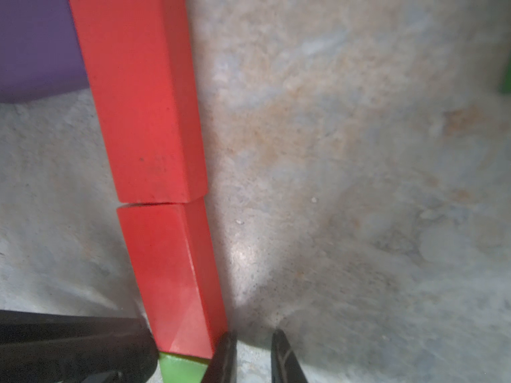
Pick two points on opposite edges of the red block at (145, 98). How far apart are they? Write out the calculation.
True span ≈ 3.2 cm
Edge pixels: (95, 105), (196, 92)
Apparent span = √((196 − 95)² + (105 − 92)²) = 102 px
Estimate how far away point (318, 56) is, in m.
0.064
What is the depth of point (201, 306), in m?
0.084
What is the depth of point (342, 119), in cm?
6.7
